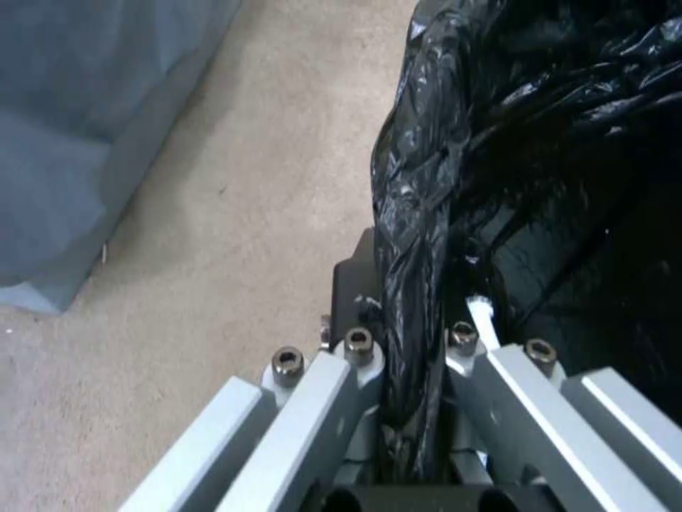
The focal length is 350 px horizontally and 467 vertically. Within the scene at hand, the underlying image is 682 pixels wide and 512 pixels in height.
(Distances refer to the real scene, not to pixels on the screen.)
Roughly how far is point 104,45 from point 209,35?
318 millimetres

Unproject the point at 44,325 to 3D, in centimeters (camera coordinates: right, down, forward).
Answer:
(-38.0, 6.3, 44.6)

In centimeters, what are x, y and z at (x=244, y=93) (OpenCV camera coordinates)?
(-18.1, -23.5, 65.7)

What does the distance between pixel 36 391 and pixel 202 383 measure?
0.635 feet

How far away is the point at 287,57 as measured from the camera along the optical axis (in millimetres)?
708

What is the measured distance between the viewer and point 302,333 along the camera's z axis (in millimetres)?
443

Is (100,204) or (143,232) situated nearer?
(100,204)

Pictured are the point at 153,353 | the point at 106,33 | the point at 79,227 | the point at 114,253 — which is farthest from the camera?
the point at 114,253

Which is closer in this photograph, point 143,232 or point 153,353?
point 153,353

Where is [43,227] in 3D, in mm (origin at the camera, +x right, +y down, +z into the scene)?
(-277, -23, 325)

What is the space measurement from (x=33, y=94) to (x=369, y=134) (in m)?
0.44

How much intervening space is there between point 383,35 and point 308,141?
289 millimetres

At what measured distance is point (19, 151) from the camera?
293 mm

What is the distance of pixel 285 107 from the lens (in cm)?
63.9

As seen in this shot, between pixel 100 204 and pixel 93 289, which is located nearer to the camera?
pixel 100 204

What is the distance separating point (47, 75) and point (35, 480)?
31.1 cm

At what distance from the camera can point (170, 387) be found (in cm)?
41.3

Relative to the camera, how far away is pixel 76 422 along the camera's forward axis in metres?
0.39

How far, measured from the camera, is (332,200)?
542mm

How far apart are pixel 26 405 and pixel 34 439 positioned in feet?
0.12

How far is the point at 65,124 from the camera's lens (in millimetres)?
333

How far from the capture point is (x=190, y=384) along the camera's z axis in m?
0.41

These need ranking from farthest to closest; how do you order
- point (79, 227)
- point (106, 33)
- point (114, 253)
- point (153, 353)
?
point (114, 253)
point (153, 353)
point (106, 33)
point (79, 227)
